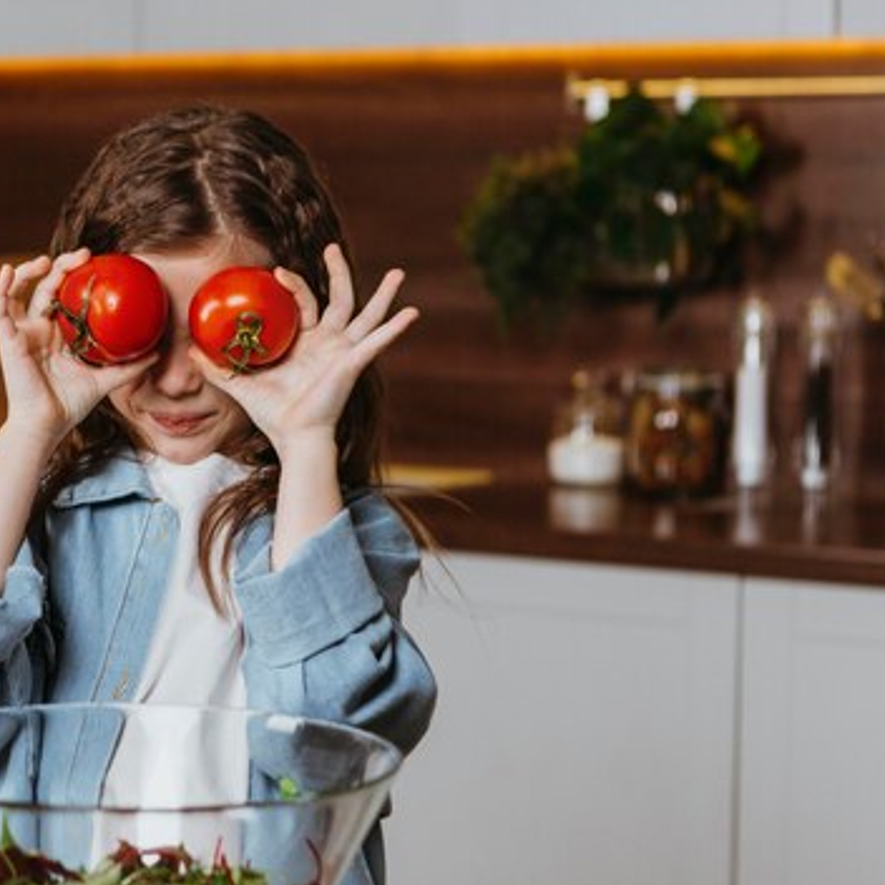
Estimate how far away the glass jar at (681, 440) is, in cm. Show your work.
Endpoints: (676, 370), (676, 496)
Actual size ≈ 15.6 cm
Size in the image = 496 - 370 = 126 px
Focal length ≈ 2570 px
Distance = focal length * actual size / size in the image = 2570 * 15.6 / 126 = 318.2 cm
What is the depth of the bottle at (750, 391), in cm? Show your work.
Endpoints: (755, 292), (751, 490)
Actual size ≈ 25.1 cm
Size in the image = sqrt((755 - 751)^2 + (490 - 292)^2) = 198 px
Distance = focal length * actual size / size in the image = 2570 * 25.1 / 198 = 325.8 cm
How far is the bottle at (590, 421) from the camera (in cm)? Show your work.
Endpoints: (588, 369), (583, 488)
Actual size ≈ 15.5 cm
Size in the image = sqrt((588 - 583)^2 + (488 - 369)^2) = 119 px
Distance = focal length * actual size / size in the image = 2570 * 15.5 / 119 = 334.7 cm
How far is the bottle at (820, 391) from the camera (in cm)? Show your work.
Endpoints: (820, 293), (814, 491)
Actual size ≈ 24.7 cm
Size in the image = sqrt((820 - 814)^2 + (491 - 293)^2) = 198 px
Distance = focal length * actual size / size in the image = 2570 * 24.7 / 198 = 320.6 cm
